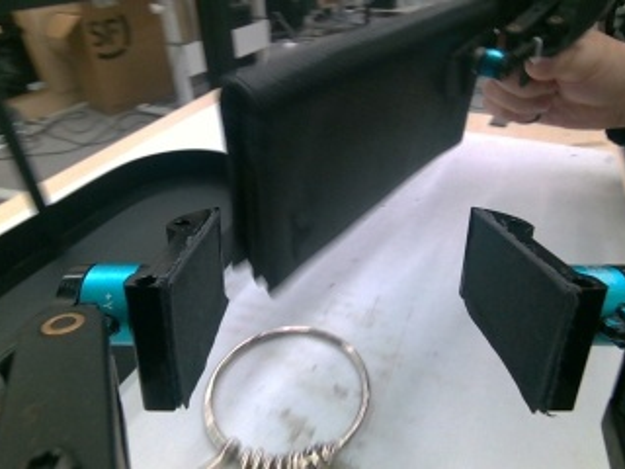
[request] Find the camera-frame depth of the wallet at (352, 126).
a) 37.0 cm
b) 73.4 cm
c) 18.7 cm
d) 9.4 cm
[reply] c)
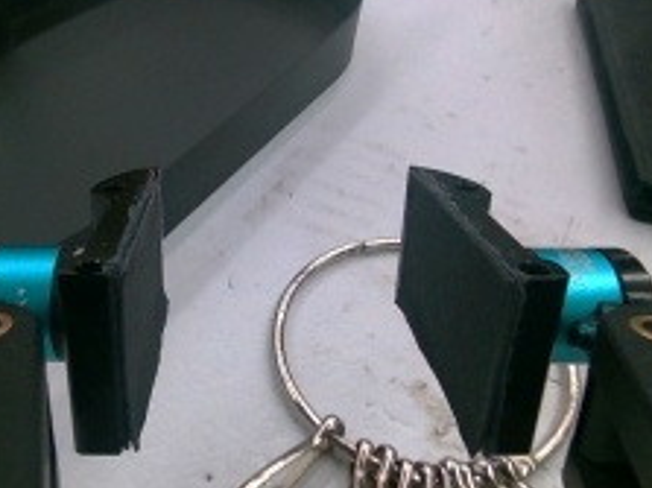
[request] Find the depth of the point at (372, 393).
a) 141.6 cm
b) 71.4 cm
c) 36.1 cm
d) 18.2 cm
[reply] d)
